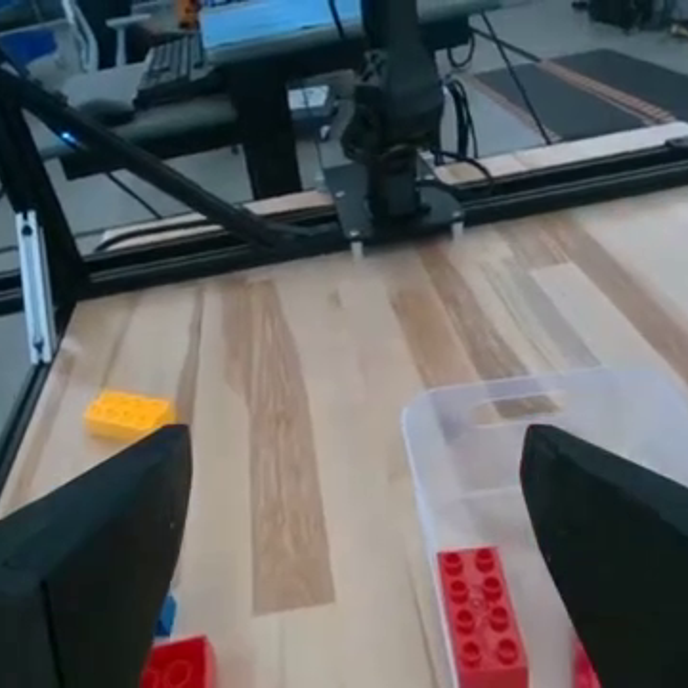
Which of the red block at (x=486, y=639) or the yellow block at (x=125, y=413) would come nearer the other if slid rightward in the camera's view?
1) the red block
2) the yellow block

2

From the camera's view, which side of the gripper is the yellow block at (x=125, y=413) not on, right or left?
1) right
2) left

1

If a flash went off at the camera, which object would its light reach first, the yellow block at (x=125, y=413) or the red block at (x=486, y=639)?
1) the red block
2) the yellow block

1

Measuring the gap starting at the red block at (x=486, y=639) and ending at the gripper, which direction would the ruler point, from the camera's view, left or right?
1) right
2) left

2

